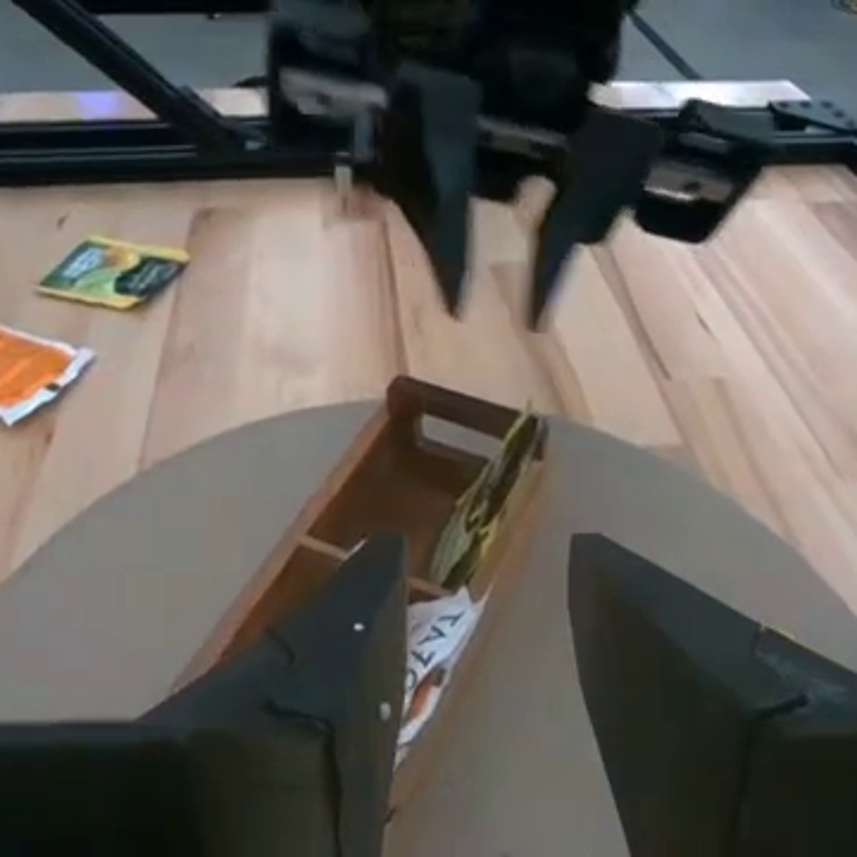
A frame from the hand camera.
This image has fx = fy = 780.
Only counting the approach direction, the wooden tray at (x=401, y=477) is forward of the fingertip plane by 21.2 centimetres.
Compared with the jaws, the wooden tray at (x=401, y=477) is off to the left.
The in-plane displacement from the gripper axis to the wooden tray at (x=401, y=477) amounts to 2.1 centimetres left and 8.1 centimetres down.
